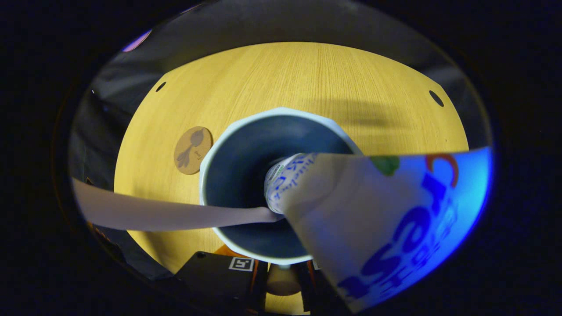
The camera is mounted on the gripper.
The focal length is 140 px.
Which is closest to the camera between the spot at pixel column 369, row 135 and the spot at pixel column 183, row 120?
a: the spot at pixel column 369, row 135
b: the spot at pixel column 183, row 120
a
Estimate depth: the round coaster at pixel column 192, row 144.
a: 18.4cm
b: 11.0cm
a
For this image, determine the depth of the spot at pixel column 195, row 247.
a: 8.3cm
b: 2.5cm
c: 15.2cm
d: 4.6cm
c
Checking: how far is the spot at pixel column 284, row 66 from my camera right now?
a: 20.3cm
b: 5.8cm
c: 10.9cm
a
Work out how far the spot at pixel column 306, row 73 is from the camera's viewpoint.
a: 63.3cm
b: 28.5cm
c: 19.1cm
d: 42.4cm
c
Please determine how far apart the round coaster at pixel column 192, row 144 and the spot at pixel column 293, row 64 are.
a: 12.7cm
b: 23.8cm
b
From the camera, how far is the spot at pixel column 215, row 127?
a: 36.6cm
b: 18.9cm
b
